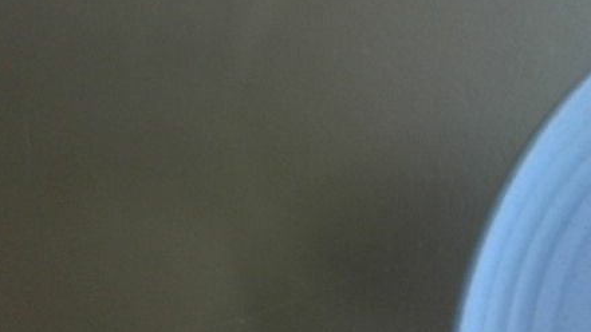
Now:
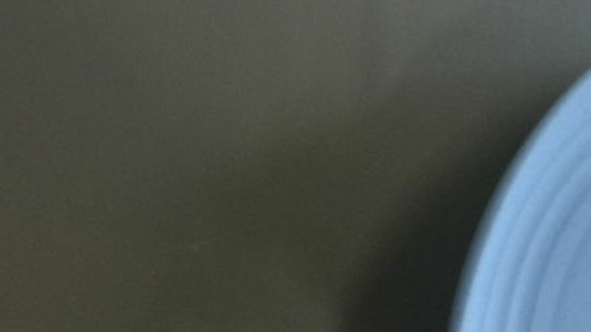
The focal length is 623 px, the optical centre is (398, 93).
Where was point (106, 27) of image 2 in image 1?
[189, 153]
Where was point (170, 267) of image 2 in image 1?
out of view
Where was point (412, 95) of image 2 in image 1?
[415, 198]
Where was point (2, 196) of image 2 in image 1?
[110, 283]
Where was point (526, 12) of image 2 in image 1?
[502, 131]
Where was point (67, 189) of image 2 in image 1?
[159, 277]
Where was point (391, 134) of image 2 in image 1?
[399, 228]
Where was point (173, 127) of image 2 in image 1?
[237, 228]
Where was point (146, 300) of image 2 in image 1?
out of view
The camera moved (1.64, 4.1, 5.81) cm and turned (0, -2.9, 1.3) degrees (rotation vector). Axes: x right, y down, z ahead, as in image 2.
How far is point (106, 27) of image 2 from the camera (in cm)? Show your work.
In image 1: (189, 153)
Lens distortion: small
With the camera's turn undone = (189, 153) rotated by (0, 2.9, -1.3) degrees = (225, 156)
Disparity in y = 156 - 27 = 129 px
Pixels from centre = 156 - 93 = 63 px
Depth = (focal length * move down - pixels from centre * move ahead) / disparity = (623 * 4.1 - 63 * 5.81) / 129 = (2554.3 - 366.03) / 129 = 2188.27 / 129 = 17.0 cm
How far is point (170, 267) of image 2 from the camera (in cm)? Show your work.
In image 1: out of view, so can't triangulate
Depth by eye: about 17.0 cm
